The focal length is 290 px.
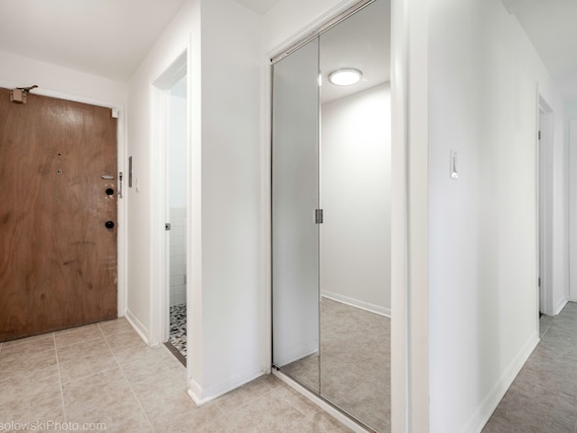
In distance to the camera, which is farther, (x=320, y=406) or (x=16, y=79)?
(x=16, y=79)

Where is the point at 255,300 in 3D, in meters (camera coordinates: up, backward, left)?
(-0.57, -1.97, 0.22)

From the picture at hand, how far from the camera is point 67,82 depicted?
288 centimetres

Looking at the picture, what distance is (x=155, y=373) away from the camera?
6.75 ft

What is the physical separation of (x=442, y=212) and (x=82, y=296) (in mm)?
3291

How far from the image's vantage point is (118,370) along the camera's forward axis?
211 cm

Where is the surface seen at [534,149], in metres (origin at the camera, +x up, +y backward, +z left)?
(0.57, -2.33, -2.11)

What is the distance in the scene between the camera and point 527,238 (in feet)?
7.12

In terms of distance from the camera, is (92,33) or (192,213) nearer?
(192,213)

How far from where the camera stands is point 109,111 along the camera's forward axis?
309cm

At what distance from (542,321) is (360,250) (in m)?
2.62

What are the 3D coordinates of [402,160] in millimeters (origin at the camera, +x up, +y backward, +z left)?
(231, -1161, -473)

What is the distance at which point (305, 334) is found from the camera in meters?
1.91

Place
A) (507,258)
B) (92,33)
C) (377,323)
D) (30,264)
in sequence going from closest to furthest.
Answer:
1. (377,323)
2. (507,258)
3. (92,33)
4. (30,264)

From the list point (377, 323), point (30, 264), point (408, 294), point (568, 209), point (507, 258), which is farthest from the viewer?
point (568, 209)

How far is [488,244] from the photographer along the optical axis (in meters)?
1.58

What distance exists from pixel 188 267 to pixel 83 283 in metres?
1.72

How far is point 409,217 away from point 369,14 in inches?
41.9

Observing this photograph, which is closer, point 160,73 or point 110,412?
point 110,412

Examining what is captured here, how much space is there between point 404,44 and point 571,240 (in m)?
3.93

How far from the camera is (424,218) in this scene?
110 cm

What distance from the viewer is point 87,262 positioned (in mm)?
2954

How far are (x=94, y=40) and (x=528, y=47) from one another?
353 centimetres
